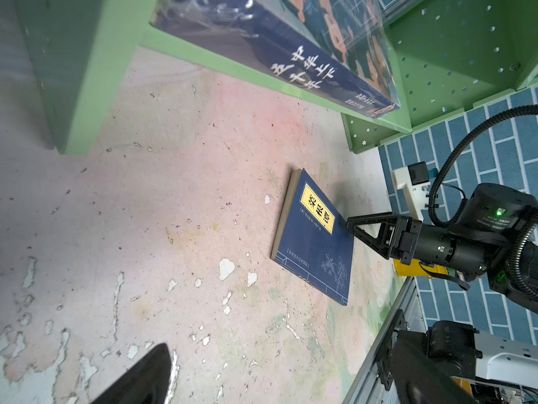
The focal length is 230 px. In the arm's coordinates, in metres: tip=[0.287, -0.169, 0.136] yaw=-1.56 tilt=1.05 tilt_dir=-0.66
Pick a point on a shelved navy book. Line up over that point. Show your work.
Shelved navy book: at (312, 250)
Going straight down, the gripper lands at: (156, 325)
Gap right in the picture ~ 0.199 m
Gap up in the picture ~ 0.076 m
Picture right, in the arm's axes = (cos(yaw), sin(yaw)) = (cos(-1.56), sin(-1.56)) = (0.011, -1.000)
Picture up, in the arm's axes = (-sin(yaw), cos(yaw)) = (1.000, 0.011)
Move = gap right * picture right + gap up * picture up = 0.199 * (0.011, -1.000) + 0.076 * (1.000, 0.011) = (0.078, -0.198) m
New position = tip + move = (0.287, -0.169) + (0.078, -0.198) = (0.365, -0.367) m
Length of the move = sqrt(0.078**2 + (-0.198)**2) = 0.213 m
Lined up before moving (within 0.02 m)? 0.213 >= 0.02, so no
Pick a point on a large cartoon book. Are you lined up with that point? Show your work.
Large cartoon book: at (314, 44)
Going straight down, the gripper lands at: (156, 325)
Gap right in the picture ~ -0.009 m (as if seen from straight overhead; perspective puts the point's pixel right of the landing spot)
Gap up in the picture ~ 0.123 m
Picture right, in the arm's axes = (cos(yaw), sin(yaw)) = (cos(-1.56), sin(-1.56)) = (0.011, -1.000)
Picture up, in the arm's axes = (-sin(yaw), cos(yaw)) = (1.000, 0.011)
Move = gap right * picture right + gap up * picture up = -0.009 * (0.011, -1.000) + 0.123 * (1.000, 0.011) = (0.123, 0.010) m
New position = tip + move = (0.287, -0.169) + (0.123, 0.010) = (0.410, -0.159) m
Length of the move = sqrt(0.123**2 + 0.010**2) = 0.123 m
Lined up (within 0.02 m)? 0.123 >= 0.02, so no
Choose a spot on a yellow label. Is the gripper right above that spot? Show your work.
Yellow label: at (310, 199)
Going straight down, the gripper lands at: (156, 325)
Gap right in the picture ~ 0.190 m
Gap up in the picture ~ 0.145 m
Picture right, in the arm's axes = (cos(yaw), sin(yaw)) = (cos(-1.56), sin(-1.56)) = (0.011, -1.000)
Picture up, in the arm's axes = (-sin(yaw), cos(yaw)) = (1.000, 0.011)
Move = gap right * picture right + gap up * picture up = 0.190 * (0.011, -1.000) + 0.145 * (1.000, 0.011) = (0.147, -0.188) m
New position = tip + move = (0.287, -0.169) + (0.147, -0.188) = (0.434, -0.357) m
Length of the move = sqrt(0.147**2 + (-0.188)**2) = 0.239 m
Lined up (within 0.02 m)? 0.239 >= 0.02, so no
